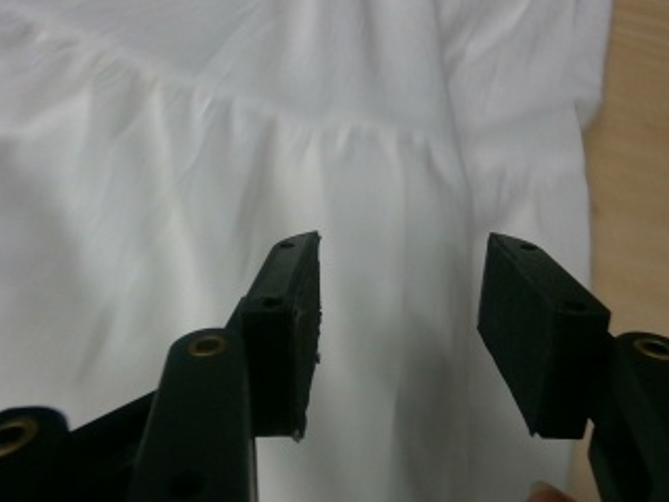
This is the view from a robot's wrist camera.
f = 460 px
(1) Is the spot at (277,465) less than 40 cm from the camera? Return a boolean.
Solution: True
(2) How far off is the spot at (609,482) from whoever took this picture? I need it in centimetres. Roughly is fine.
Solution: 7 cm.
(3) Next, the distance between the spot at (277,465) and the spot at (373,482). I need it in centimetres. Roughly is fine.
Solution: 3 cm.
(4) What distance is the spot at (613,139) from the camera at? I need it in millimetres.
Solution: 209 mm.
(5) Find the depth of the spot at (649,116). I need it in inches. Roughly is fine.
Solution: 8 in.
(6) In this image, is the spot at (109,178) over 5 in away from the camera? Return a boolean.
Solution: True
